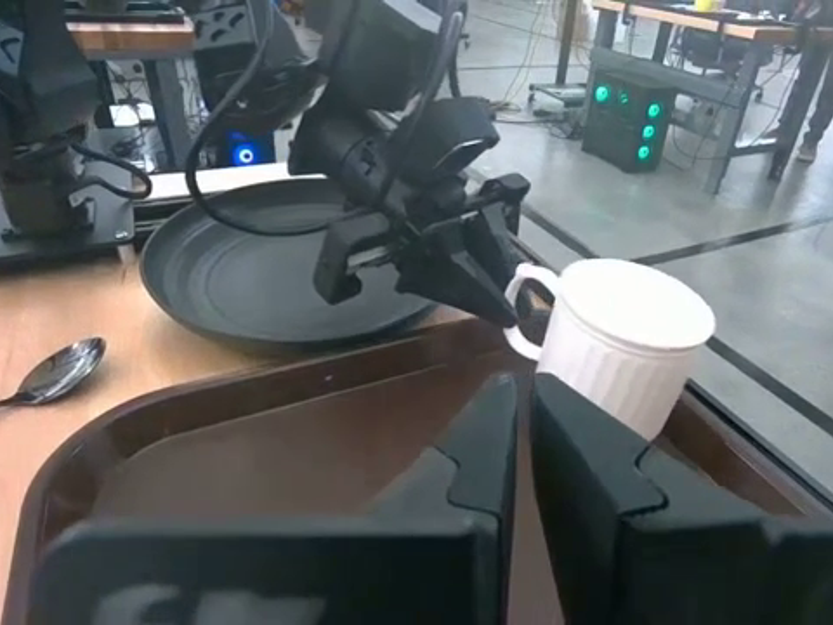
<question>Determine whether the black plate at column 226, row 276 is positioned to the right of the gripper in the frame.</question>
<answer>Nope</answer>
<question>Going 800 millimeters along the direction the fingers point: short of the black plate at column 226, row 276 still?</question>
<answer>Nope</answer>
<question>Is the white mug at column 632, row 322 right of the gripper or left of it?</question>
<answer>Right</answer>
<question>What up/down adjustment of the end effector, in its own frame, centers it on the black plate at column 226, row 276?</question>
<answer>Down 8.2 centimeters</answer>
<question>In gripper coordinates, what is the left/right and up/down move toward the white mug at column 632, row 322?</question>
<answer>Right 7.3 centimeters; down 5.6 centimeters</answer>
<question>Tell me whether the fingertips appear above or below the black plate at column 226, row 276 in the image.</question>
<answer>Below</answer>
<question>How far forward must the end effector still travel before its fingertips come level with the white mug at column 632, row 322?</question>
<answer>18.4 centimeters</answer>
